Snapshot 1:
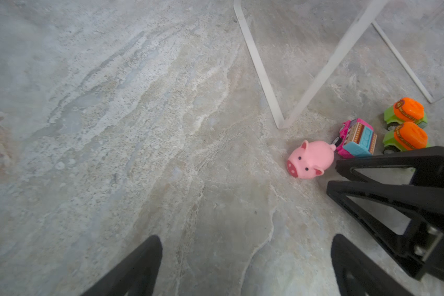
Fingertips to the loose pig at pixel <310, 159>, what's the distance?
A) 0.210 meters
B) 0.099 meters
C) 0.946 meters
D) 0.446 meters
B

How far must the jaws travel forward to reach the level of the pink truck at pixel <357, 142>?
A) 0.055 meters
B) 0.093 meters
B

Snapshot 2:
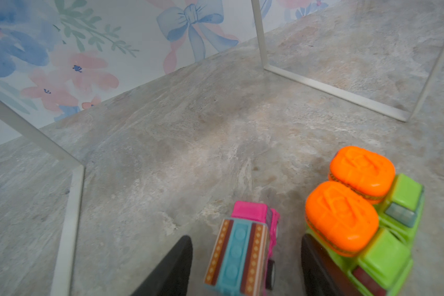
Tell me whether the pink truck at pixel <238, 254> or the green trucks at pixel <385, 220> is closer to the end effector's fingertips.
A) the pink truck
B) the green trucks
A

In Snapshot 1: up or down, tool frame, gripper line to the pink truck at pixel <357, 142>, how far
0.010 meters up.

